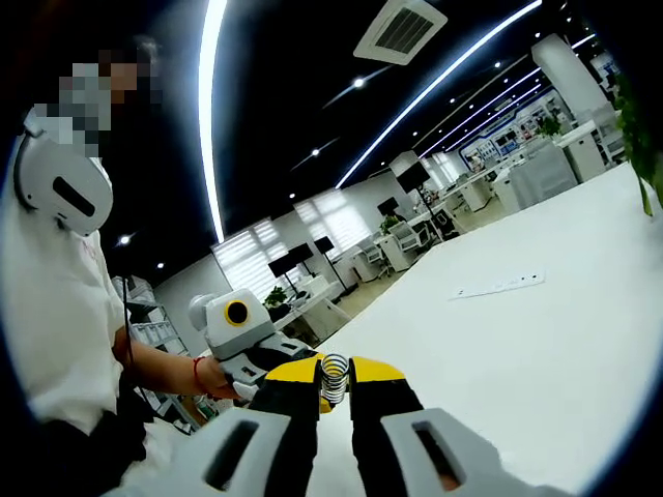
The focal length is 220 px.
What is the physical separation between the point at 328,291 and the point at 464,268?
6.049ft

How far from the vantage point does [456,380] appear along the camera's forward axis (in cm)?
28.2

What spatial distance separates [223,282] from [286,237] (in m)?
1.824

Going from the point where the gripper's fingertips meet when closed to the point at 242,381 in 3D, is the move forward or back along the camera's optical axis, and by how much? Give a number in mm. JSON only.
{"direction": "forward", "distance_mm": 30}

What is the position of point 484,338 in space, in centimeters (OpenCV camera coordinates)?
(28.5, 15.7, 32.7)

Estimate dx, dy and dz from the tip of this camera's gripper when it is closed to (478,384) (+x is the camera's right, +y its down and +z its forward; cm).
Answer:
(21.6, 13.8, 11.6)

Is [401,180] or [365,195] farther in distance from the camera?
[365,195]

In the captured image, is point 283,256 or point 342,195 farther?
point 342,195

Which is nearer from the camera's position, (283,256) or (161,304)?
(161,304)

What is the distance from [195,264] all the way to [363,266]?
386.1cm

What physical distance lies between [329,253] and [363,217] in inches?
56.85

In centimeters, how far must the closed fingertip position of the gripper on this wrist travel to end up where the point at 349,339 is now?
65.7

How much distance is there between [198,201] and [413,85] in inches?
171.39

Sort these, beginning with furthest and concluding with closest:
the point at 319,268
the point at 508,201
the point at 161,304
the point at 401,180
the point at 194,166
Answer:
the point at 319,268 → the point at 401,180 → the point at 161,304 → the point at 194,166 → the point at 508,201

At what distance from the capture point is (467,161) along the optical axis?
5.552 meters

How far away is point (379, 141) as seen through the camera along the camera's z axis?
4459 mm

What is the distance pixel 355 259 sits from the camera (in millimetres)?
5066

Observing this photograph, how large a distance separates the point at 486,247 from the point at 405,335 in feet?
1.592

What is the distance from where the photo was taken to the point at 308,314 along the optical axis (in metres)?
2.999

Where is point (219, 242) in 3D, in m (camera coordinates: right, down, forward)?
(-2.667, -0.308, 4.476)

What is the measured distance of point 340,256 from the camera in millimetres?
5419

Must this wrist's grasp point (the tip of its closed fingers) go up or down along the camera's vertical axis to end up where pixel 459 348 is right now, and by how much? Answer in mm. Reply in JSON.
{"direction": "down", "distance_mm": 120}

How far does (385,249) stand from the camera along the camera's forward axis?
416.8 cm

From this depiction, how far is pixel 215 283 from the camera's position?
13.795ft

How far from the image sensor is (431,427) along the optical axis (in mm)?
45

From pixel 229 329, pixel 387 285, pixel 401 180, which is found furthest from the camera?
pixel 387 285

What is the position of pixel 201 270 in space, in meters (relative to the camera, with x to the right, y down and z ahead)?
(-2.961, 0.320, 4.152)
